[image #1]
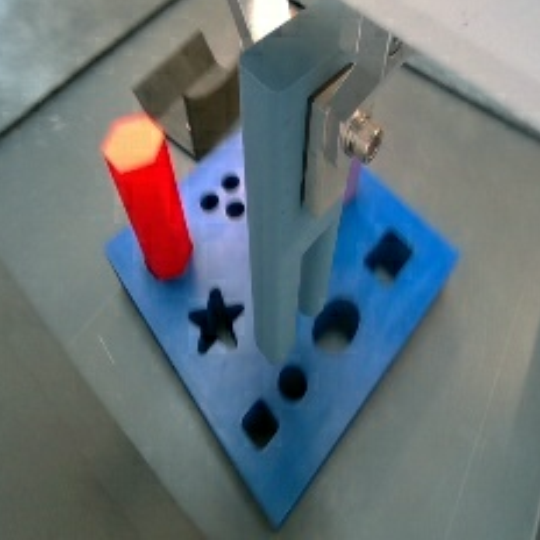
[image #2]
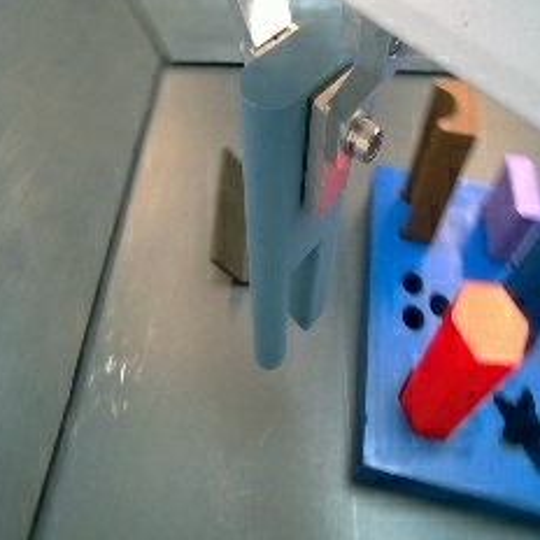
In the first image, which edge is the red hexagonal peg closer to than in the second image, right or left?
left

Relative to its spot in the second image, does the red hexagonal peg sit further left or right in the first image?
left

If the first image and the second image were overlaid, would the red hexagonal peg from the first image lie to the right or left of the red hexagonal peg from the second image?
left

